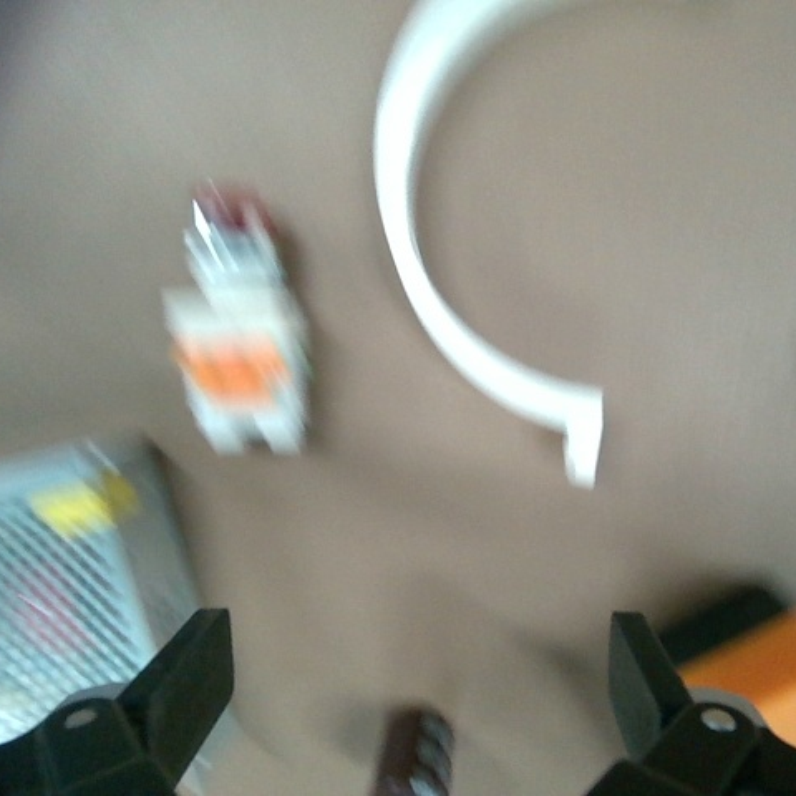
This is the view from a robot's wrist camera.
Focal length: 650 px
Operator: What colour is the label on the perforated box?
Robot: Yellow
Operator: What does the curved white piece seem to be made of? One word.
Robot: Plastic
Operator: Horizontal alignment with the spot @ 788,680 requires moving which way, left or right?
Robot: Right
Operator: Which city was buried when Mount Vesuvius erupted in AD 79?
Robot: The Roman city of Pompeii was buried, along with nearby towns such as Herculaneum.
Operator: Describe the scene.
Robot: A blurry view from above shows several objects spread over a plain brownish surface, with dark gripper fingers at the bottom corners. A curved strip is at the top, a small blocky part with a clear section is to its left, and a box with a perforated grille is at the lower left. A dark cylindrical object pokes in at the bottom, and part of another object shows at the lower right.
